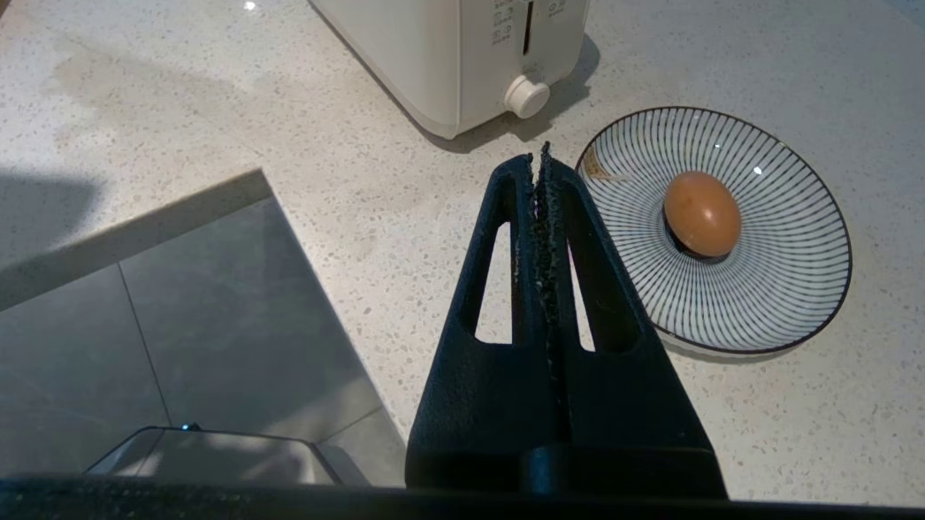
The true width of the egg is 0.056 meters.
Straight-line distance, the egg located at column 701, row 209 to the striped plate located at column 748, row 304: 0.069 meters.
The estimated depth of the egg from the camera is 0.359 meters.
